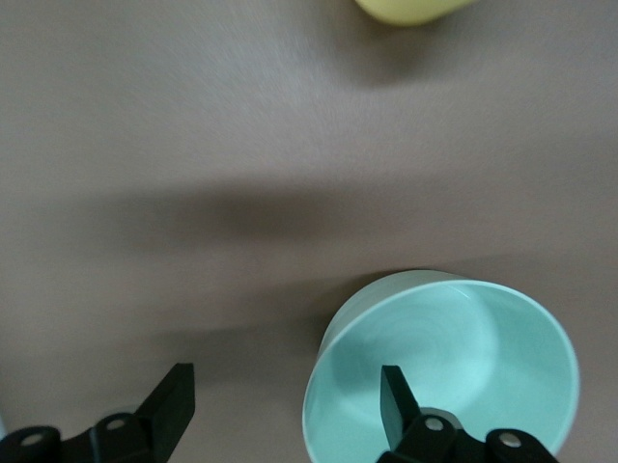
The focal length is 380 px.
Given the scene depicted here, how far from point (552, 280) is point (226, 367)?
179mm

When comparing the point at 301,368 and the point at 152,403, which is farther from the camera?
the point at 301,368

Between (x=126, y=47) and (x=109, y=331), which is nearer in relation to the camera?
(x=126, y=47)

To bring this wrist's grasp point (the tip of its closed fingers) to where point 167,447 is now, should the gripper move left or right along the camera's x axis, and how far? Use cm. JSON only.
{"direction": "left", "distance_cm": 3.9}

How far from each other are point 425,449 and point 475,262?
4.58 inches

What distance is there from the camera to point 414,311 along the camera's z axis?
0.193 meters

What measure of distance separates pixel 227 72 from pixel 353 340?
14.2cm

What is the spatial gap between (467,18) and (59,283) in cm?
22.4

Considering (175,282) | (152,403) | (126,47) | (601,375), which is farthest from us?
(601,375)

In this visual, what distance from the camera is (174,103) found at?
0.535 feet

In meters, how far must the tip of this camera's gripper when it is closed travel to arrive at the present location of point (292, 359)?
0.035

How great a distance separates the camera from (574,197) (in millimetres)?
185

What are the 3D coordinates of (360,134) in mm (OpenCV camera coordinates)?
(22, -46, 171)

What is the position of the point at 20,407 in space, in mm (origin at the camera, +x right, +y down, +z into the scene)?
(-155, 91, 197)

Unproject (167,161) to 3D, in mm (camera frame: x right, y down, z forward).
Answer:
(-66, -34, 169)

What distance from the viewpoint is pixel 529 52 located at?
165 millimetres

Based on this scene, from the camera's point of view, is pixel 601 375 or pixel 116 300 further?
pixel 601 375

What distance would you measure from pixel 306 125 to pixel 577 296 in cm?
17.0

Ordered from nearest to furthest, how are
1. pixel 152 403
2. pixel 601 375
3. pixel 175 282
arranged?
pixel 152 403 < pixel 175 282 < pixel 601 375

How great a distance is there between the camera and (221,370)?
19.9cm

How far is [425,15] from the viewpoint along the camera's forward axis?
15.1 cm

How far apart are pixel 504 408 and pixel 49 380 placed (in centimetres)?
23.4

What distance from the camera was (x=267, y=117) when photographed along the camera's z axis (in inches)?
6.57

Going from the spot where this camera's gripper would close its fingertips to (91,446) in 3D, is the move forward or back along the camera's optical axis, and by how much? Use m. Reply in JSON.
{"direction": "back", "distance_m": 0.062}

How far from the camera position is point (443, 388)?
0.206 m

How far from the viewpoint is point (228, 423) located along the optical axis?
0.684ft

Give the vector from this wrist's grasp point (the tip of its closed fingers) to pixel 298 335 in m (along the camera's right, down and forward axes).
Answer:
(0.003, -0.010, 0.031)
